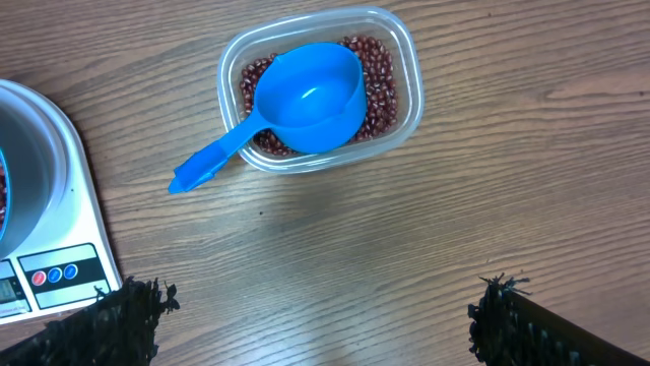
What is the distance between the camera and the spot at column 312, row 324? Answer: 351 millimeters
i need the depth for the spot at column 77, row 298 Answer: 312 millimeters
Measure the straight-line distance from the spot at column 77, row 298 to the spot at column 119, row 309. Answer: 312 millimeters
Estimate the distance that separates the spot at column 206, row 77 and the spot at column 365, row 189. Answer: 193 millimeters
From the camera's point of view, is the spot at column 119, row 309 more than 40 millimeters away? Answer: yes
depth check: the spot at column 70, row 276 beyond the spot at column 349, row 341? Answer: no
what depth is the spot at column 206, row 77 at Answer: 319 millimeters
